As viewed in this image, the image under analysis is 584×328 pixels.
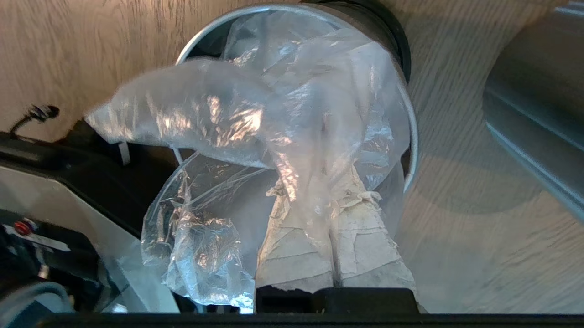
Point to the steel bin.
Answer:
(410, 136)

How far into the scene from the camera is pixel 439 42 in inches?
16.82

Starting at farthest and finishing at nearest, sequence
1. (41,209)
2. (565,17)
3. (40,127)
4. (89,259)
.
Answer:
(40,127)
(89,259)
(41,209)
(565,17)

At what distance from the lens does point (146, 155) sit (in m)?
0.652

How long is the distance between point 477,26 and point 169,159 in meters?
0.619

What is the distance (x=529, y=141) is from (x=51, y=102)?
0.904 m

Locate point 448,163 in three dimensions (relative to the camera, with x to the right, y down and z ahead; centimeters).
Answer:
(26.6, -0.2, 50.1)

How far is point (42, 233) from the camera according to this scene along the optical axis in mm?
488

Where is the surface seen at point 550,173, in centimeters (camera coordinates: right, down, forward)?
(27.2, 0.9, 30.8)

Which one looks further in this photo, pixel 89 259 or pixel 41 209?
pixel 89 259

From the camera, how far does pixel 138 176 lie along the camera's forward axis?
0.583 metres

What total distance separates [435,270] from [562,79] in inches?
16.81

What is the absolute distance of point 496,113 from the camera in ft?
1.362

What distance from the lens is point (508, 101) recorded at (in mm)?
384

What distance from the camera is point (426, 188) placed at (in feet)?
1.741

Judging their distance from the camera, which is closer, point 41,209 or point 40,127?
point 41,209

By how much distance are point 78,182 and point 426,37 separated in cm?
54.1

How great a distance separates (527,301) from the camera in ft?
1.904
